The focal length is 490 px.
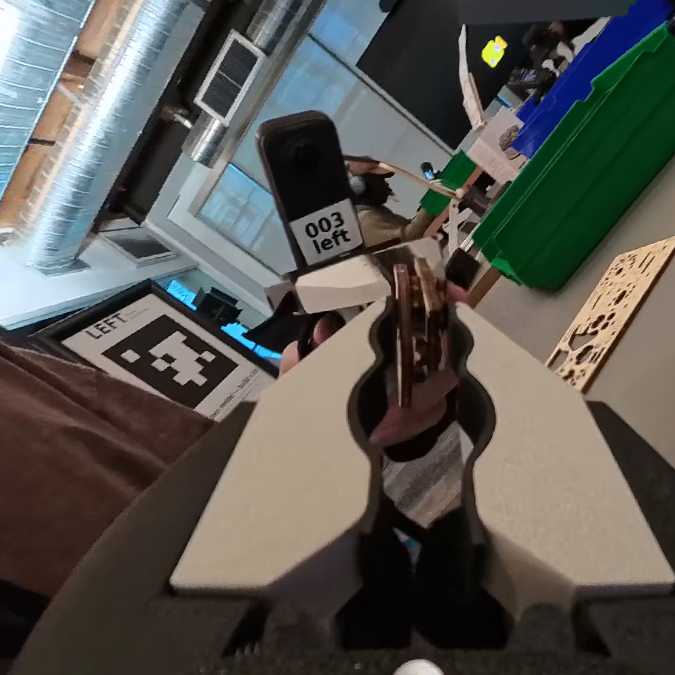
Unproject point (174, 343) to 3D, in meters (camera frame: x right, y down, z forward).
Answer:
(-0.256, 0.014, 0.871)

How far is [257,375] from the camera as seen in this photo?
91.0 cm

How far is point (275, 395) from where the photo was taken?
0.10m

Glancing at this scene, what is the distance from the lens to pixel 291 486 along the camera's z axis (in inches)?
3.11

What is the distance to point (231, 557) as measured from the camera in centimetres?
7.0

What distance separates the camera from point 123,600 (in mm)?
67

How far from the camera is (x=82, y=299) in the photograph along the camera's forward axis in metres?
3.77

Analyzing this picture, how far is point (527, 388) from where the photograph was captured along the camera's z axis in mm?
92

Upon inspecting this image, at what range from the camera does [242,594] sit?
0.213 feet

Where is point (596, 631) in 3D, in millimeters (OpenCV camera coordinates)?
(32, 36, 53)

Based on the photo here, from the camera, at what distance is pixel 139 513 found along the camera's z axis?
0.08 metres
